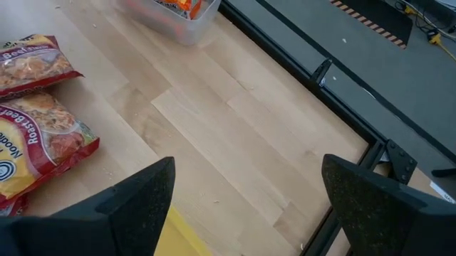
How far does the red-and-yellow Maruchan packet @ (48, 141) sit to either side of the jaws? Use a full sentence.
Centering the tool tip on the red-and-yellow Maruchan packet @ (48, 141) calls for a sideways translation of 22.4 cm left.
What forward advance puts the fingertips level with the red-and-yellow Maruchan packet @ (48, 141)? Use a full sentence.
Projected onto the approach axis, the distance from the fingertips to the red-and-yellow Maruchan packet @ (48, 141) comes to 15.3 cm.
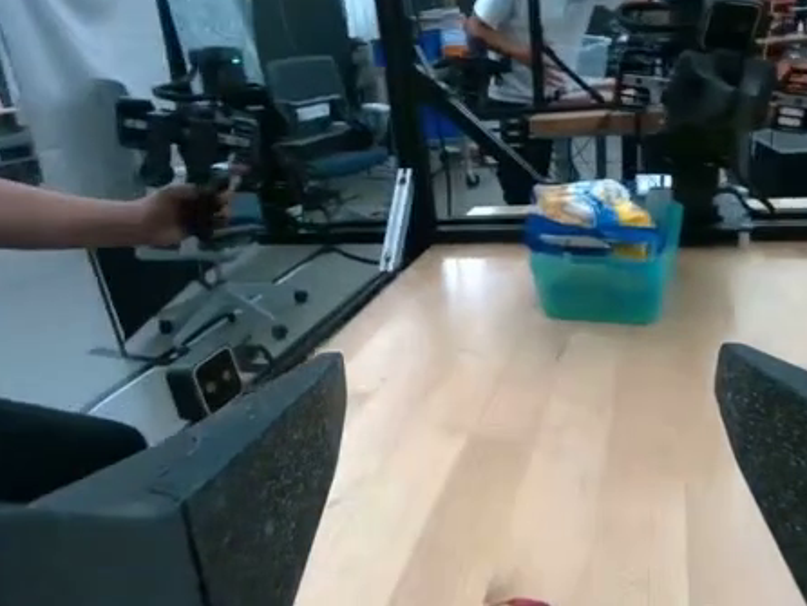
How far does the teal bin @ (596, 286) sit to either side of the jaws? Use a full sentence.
Centering the tool tip on the teal bin calls for a sideways translation of 10.5 cm right.
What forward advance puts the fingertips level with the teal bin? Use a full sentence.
Projected onto the approach axis, the distance from the fingertips to the teal bin comes to 41.0 cm.
